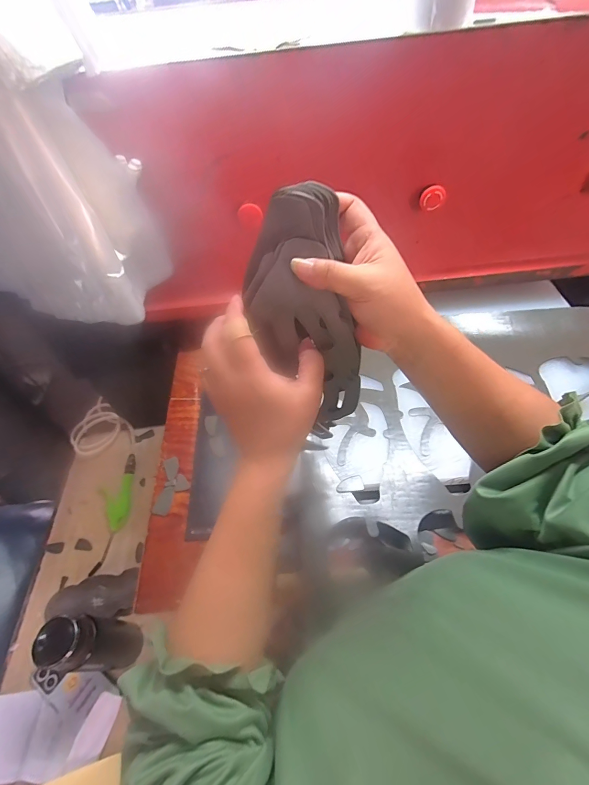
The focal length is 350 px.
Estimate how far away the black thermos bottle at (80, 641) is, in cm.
57.8
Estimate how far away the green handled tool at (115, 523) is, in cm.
81.7
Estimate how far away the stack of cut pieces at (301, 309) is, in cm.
29.8
